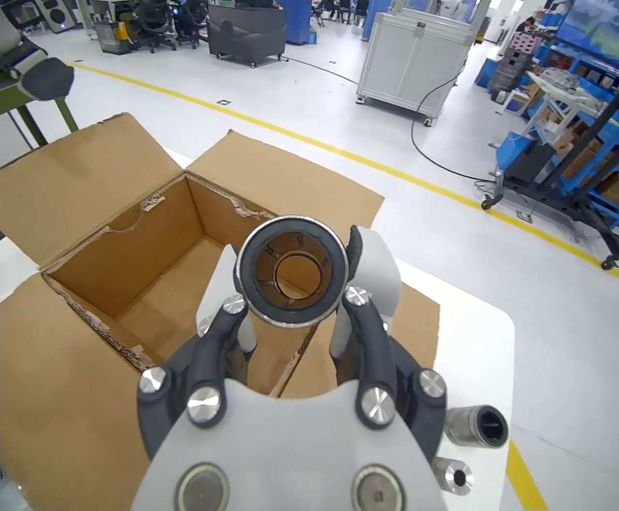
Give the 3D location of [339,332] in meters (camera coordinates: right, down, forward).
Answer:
(0.016, 0.034, 0.090)

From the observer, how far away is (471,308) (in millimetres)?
443

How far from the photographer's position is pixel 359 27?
5319mm

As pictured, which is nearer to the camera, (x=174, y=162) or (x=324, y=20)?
(x=174, y=162)

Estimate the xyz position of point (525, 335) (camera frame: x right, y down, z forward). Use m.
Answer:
(1.144, 0.457, 1.052)

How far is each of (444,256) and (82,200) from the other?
1559 mm

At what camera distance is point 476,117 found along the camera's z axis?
285.5 cm

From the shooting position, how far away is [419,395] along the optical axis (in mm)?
64

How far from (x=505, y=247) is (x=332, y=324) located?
5.802 ft

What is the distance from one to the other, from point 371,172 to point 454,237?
0.788 meters

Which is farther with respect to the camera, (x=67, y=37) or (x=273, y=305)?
(x=67, y=37)

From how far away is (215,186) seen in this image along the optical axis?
0.359 meters

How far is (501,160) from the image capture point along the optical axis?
1911mm

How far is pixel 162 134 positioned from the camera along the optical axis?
1864 mm

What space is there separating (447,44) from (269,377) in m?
3.004

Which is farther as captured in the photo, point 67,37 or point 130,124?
point 67,37

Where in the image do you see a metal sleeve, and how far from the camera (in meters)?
(292,227), 0.102 meters

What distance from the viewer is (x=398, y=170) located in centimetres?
189.2
